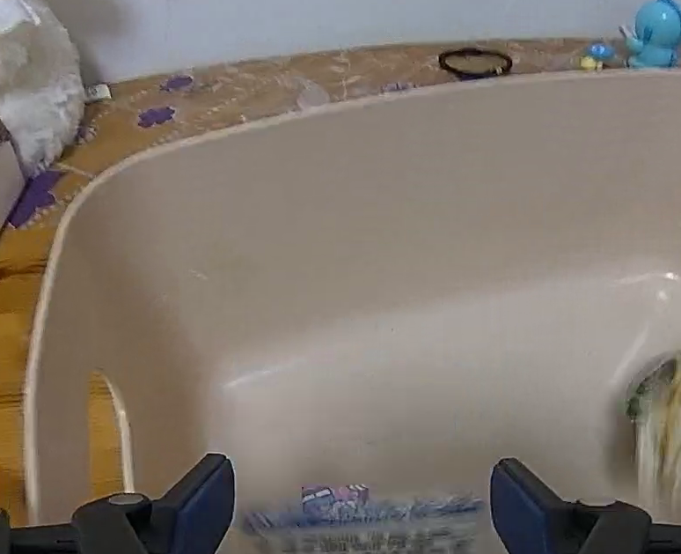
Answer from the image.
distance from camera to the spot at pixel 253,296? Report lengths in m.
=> It's roughly 0.265 metres from the lens.
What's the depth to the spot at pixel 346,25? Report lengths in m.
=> 0.527 metres or so.
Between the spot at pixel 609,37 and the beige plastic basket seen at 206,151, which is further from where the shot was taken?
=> The spot at pixel 609,37 lies farther out.
